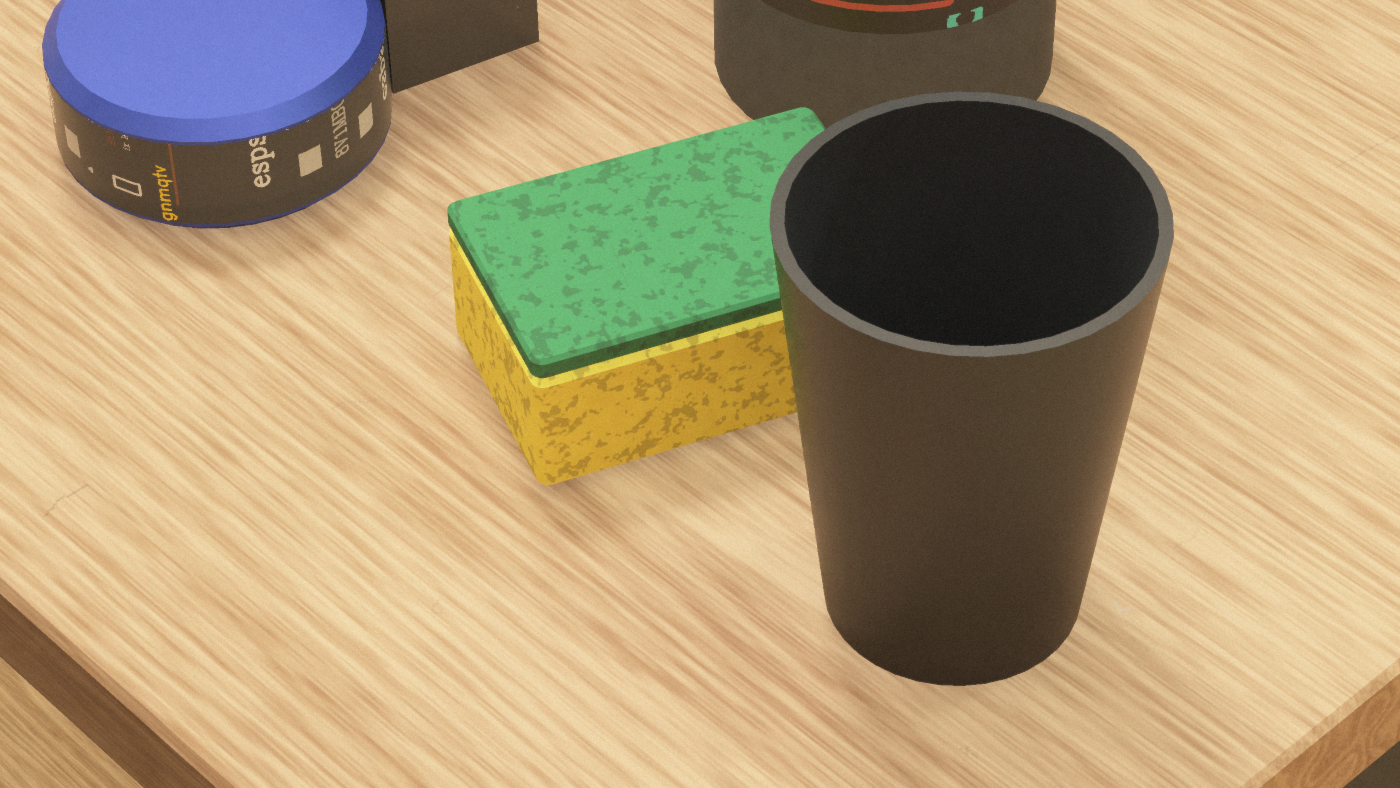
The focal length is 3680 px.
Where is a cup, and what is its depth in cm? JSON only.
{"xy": [960, 435], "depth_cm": 73.2}
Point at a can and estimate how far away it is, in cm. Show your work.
Location: (217, 103)
Endpoints: (52, 114), (391, 114)
Span in the image = 391 − 52 = 339 px
True span ≈ 8.4 cm
Depth = focal length × true span / span in the image = 3680 × 8.4 / 339 = 91.2 cm
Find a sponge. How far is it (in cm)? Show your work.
Location: (631, 298)
Endpoints: (621, 156), (698, 440)
Span in the image = √((698 − 621)² + (440 − 156)²) = 294 px
True span ≈ 7.1 cm
Depth = focal length × true span / span in the image = 3680 × 7.1 / 294 = 88.9 cm
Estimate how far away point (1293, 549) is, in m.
0.826
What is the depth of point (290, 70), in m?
0.899
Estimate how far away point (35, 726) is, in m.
1.795
